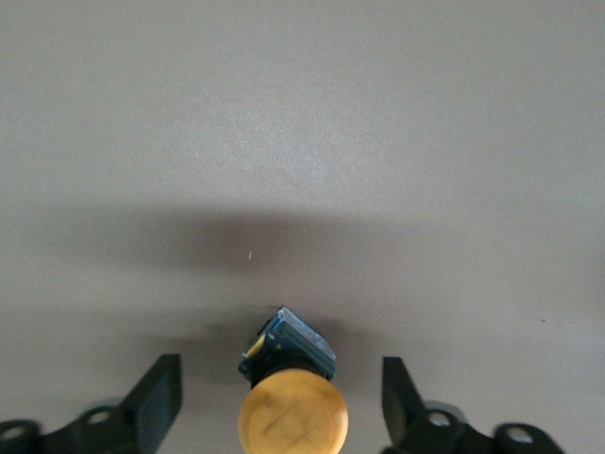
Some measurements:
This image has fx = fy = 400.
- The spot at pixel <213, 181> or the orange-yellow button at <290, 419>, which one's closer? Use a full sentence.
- Looking at the orange-yellow button at <290, 419> and the spot at pixel <213, 181>, what sits nearer the lens is the orange-yellow button at <290, 419>.
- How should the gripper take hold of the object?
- Center it between the two jaws and close them gently.
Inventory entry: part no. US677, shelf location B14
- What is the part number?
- US677
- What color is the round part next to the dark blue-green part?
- Yellow
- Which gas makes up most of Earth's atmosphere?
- Nitrogen
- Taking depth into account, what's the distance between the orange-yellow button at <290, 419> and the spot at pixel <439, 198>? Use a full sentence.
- Measured point to point, the orange-yellow button at <290, 419> and the spot at pixel <439, 198> are 139 millimeters apart.
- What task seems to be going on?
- Picking up a small object
